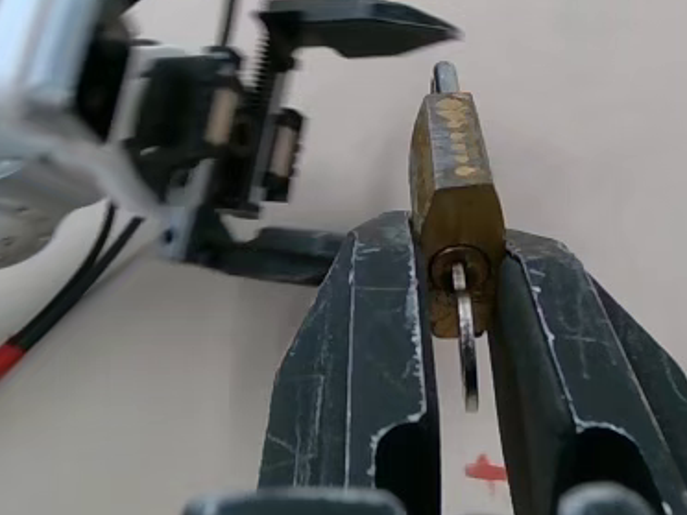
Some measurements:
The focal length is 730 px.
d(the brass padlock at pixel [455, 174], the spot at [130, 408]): 0.240m
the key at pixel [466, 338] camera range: 0.084m
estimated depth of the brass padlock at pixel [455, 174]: 0.088m
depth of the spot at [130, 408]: 0.297m
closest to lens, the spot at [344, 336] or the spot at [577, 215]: the spot at [344, 336]
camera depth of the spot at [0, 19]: 0.203m
